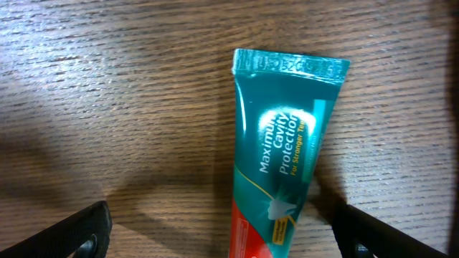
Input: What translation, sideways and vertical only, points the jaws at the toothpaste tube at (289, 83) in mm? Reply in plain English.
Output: 19mm right and 54mm up, roughly.
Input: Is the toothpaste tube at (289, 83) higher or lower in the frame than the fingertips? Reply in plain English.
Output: In the frame, the toothpaste tube at (289, 83) appears higher than the fingertips.
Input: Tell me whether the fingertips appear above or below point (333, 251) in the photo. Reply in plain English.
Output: The fingertips appear above point (333, 251) in the photo.
